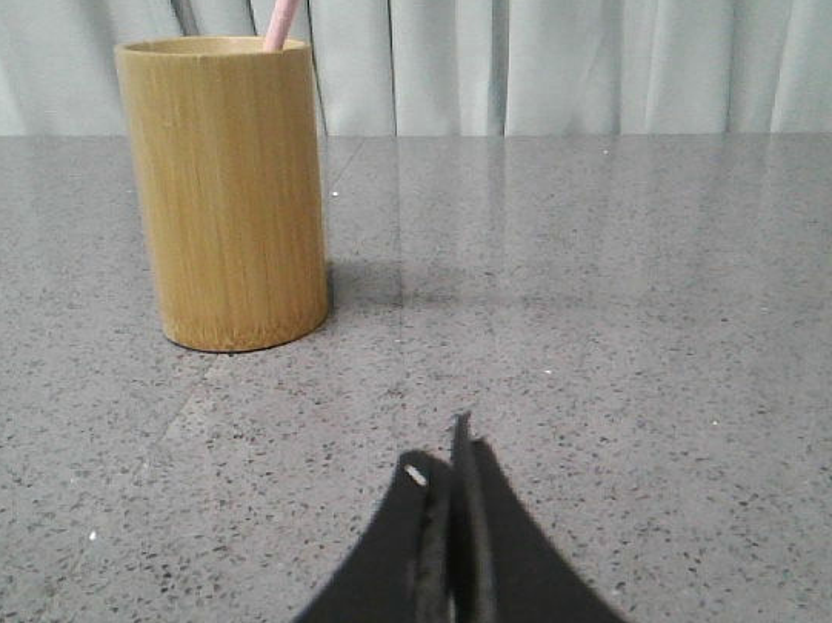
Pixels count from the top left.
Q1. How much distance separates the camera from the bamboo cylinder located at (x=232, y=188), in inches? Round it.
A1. 12 in

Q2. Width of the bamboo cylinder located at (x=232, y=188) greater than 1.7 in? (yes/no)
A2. yes

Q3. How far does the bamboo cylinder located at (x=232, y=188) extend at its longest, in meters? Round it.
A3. 0.15 m

